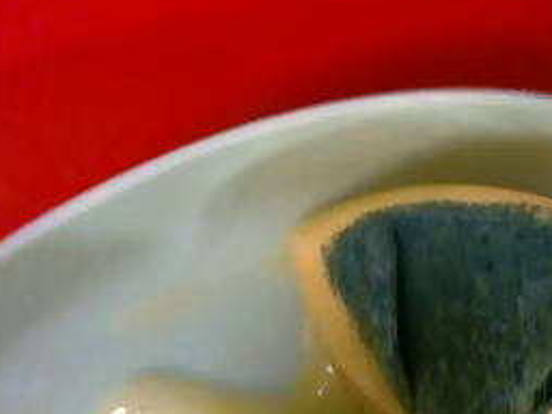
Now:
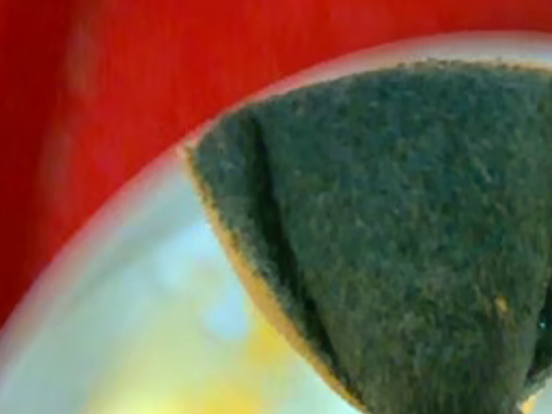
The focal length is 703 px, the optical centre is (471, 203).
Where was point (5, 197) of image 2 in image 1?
out of view
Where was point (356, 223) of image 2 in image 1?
moved
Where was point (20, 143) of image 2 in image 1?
out of view
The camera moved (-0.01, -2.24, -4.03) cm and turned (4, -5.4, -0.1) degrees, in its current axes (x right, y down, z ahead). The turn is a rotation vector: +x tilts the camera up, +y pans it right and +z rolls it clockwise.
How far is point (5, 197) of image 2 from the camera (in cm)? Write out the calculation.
In image 1: out of view, so can't triangulate
Depth ≈ 12.8 cm
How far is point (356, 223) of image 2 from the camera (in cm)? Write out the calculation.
In image 1: it moved, so can't triangulate
Depth ≈ 7.6 cm
